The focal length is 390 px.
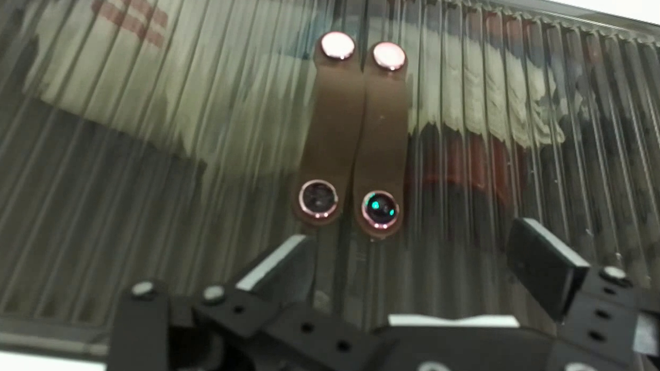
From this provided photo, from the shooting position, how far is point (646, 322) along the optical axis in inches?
4.43

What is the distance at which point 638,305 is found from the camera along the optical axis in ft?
0.354

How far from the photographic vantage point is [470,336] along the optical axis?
0.304 feet

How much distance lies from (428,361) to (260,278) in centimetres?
5.4

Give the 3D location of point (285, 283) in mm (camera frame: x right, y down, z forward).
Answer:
(-12, 28, 110)

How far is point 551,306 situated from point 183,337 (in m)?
0.117

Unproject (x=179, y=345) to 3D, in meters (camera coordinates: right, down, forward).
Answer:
(-0.033, 0.035, 0.086)

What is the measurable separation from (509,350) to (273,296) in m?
0.059

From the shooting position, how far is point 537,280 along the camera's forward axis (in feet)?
0.460

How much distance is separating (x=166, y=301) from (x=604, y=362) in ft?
0.323

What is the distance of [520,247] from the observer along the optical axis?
0.152m

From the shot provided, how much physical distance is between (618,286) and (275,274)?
0.098 meters

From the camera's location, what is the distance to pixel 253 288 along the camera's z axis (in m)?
0.109

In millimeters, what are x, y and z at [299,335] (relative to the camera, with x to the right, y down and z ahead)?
(-7, 35, 90)

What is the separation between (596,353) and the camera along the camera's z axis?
7.8 cm

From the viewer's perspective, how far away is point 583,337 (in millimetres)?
84

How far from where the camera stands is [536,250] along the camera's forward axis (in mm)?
140
